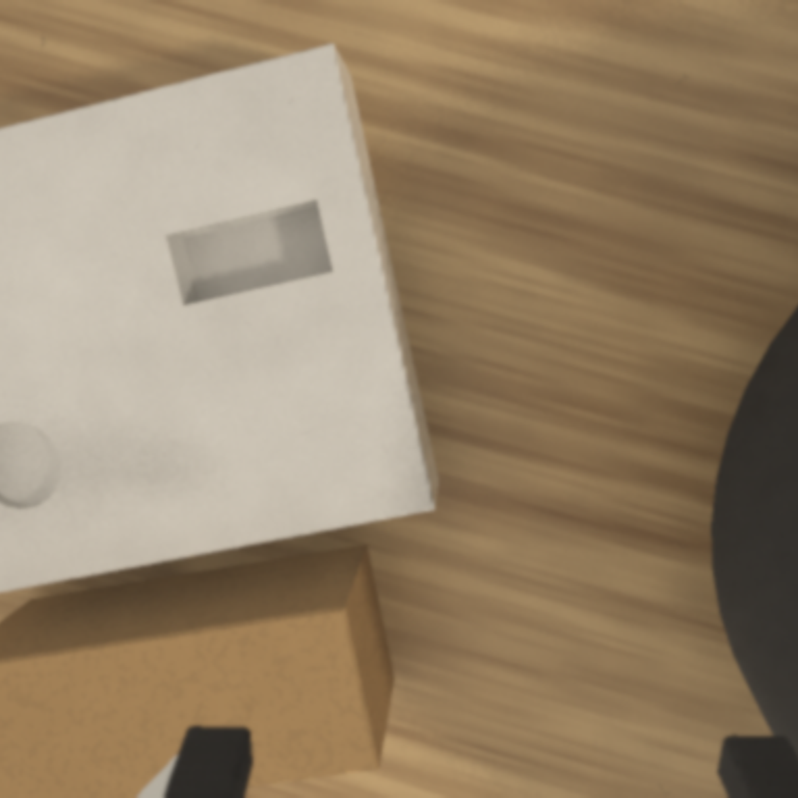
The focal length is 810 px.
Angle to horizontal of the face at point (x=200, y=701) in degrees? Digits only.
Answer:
0
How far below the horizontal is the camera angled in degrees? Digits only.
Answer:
80
